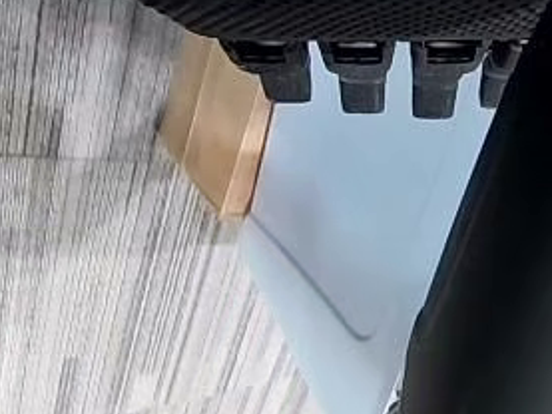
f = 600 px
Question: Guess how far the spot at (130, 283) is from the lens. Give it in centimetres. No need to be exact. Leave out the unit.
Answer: 83

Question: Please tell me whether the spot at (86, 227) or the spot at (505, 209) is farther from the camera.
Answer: spot at (86, 227)

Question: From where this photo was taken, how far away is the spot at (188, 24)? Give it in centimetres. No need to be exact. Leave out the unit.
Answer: 10

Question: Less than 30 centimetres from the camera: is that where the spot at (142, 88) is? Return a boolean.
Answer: False

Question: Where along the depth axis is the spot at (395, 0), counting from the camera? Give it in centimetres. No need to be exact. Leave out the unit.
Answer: 7

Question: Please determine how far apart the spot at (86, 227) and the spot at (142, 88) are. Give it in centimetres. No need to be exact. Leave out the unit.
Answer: 18

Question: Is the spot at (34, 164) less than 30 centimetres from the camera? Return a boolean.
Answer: False

